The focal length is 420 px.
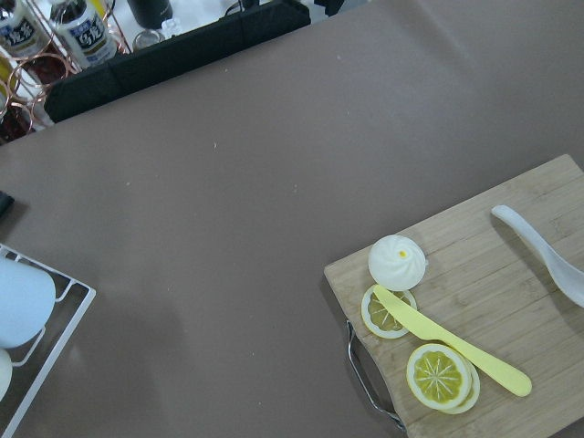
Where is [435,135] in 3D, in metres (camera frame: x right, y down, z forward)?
(0.185, -0.112, 0.550)

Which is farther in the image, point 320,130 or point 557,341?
point 320,130

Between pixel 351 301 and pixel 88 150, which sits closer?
pixel 351 301

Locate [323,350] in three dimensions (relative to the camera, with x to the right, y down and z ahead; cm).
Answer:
(3.3, 13.6, 44.6)

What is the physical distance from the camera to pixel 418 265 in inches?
17.05

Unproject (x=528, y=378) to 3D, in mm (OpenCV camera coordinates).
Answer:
(228, 151, 408)

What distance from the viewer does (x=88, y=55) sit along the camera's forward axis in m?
0.585

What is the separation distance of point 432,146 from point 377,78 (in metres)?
0.129

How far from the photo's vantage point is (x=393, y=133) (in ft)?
1.816

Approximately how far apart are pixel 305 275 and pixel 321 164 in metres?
0.147

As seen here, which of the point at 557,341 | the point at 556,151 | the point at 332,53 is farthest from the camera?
the point at 332,53

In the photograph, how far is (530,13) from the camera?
0.623 metres

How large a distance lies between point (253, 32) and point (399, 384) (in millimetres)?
498

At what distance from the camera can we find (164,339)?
45.9cm

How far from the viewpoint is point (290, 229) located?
50.4 centimetres

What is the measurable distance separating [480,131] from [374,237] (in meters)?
0.206

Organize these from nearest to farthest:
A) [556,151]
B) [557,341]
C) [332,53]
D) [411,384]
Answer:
[411,384], [557,341], [556,151], [332,53]

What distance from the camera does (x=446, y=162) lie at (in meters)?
0.533

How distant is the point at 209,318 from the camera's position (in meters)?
0.466

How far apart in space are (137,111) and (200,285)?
268mm

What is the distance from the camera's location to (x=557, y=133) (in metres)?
0.542

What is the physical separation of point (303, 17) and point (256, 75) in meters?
0.118

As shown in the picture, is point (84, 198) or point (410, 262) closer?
point (410, 262)
